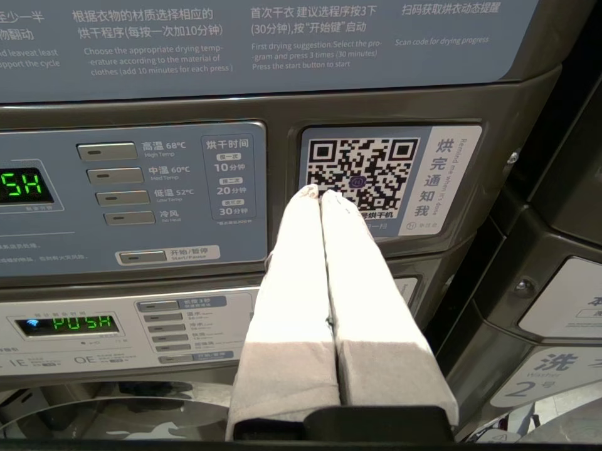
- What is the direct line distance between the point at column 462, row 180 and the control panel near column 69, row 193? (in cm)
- around 22.3 cm
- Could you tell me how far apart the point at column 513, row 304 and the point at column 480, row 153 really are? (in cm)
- around 21.0 cm
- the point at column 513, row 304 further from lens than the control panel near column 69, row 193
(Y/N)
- Y
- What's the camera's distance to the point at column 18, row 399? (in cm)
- around 41.5 cm
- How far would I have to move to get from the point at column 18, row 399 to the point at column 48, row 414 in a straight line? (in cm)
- around 5.7 cm
